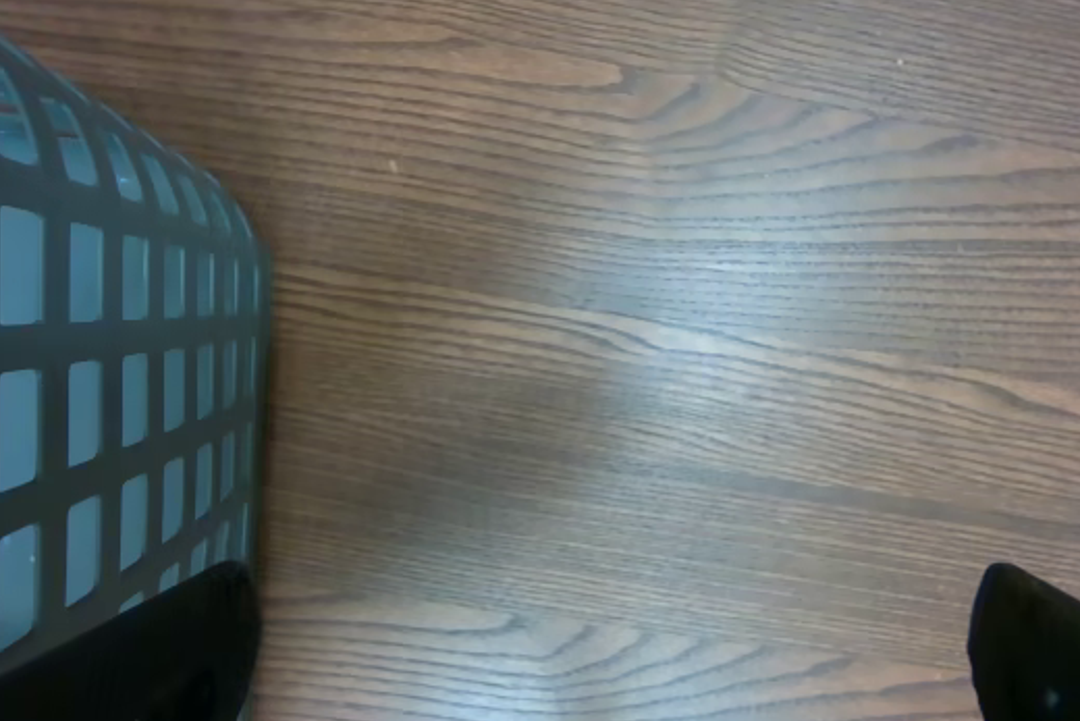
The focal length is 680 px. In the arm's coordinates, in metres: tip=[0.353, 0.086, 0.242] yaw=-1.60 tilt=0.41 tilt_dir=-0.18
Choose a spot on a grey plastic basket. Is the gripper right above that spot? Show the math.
Grey plastic basket: pixel (106, 264)
Where the gripper would land: (571, 403)
Offset right in the image ≈ -0.126 m
Offset up in the image ≈ 0.054 m
Image right, in the arm's axes = (cos(yaw), sin(yaw)) = (cos(-1.60), sin(-1.60)) = (-0.029, -1.000)
Image up, in the arm's axes = (-sin(yaw), cos(yaw)) = (1.000, -0.029)
Move = offset right · image right + offset up · image up = -0.126 · (-0.029, -1.000) + 0.054 · (1.000, -0.029) = (0.058, 0.124) m
New position = tip + move = (0.353, 0.086) + (0.058, 0.124) = (0.411, 0.210) m
Distance to move = √(0.058² + 0.124²) = 0.137 m
Lined up (within 0.02 m)? 0.137 ≥ 0.02, so no
